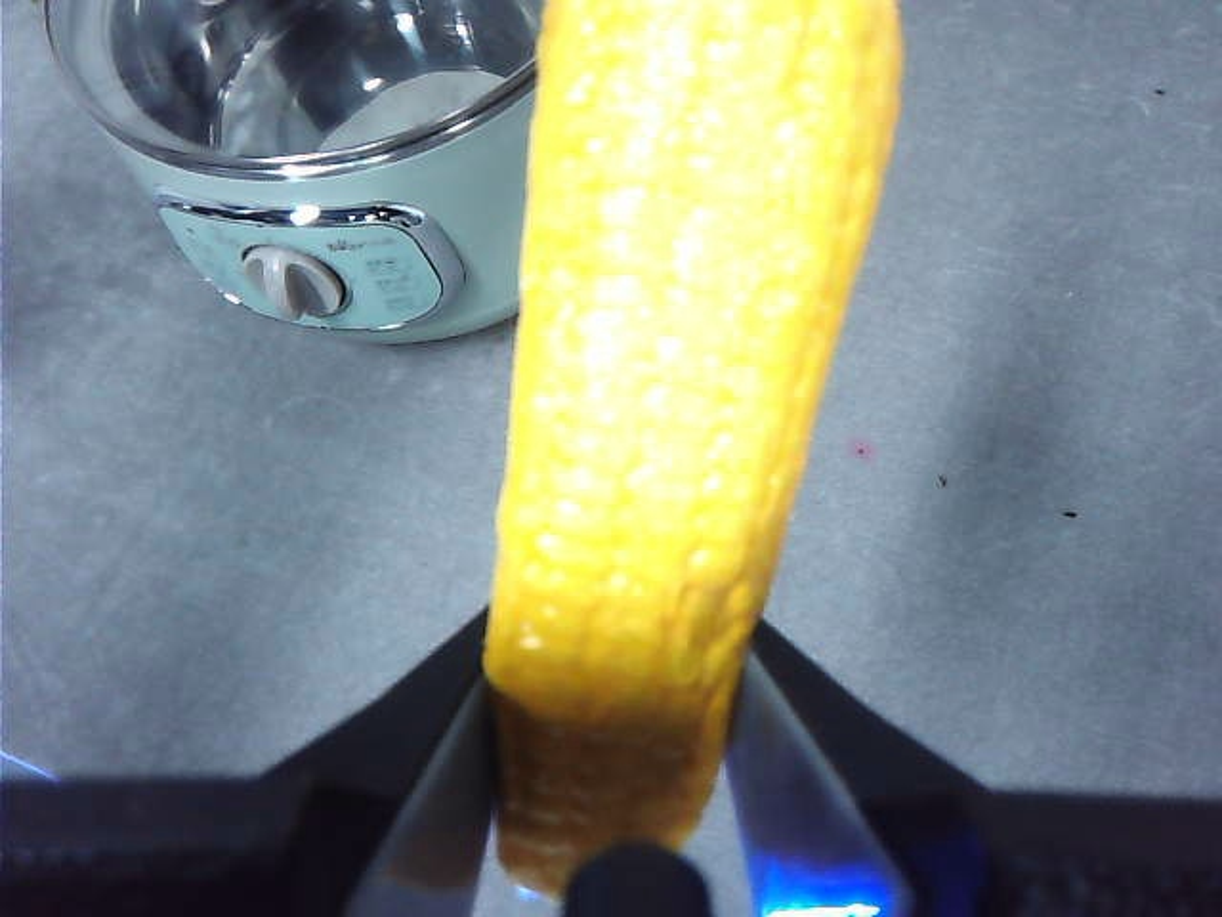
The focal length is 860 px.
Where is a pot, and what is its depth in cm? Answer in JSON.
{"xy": [344, 268], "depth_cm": 34.4}
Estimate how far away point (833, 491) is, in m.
0.382
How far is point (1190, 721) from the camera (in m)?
0.334
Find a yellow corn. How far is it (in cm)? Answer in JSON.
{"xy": [688, 383], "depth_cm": 9.0}
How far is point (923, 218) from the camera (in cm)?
43.2
